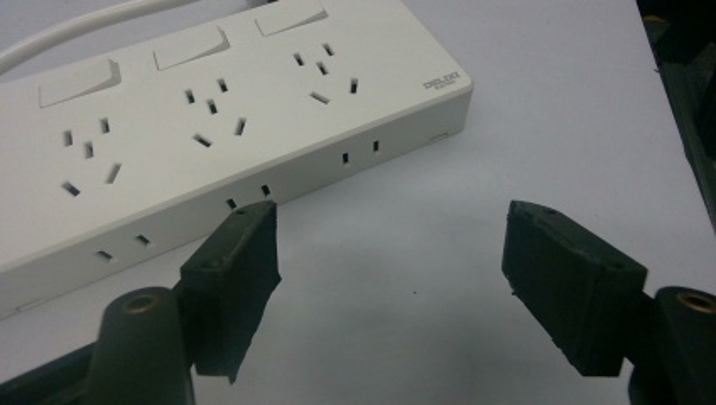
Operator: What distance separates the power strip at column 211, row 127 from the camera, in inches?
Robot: The camera is 5.1 inches from the power strip at column 211, row 127.
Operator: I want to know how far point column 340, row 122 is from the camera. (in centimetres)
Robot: 13.0 centimetres or so.
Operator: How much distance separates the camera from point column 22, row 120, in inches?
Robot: 5.3 inches.
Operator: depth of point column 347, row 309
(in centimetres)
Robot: Approximately 12.2 centimetres.
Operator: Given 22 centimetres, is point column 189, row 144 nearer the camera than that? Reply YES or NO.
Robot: YES
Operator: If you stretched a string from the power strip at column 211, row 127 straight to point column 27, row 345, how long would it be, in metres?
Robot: It's about 0.093 metres.
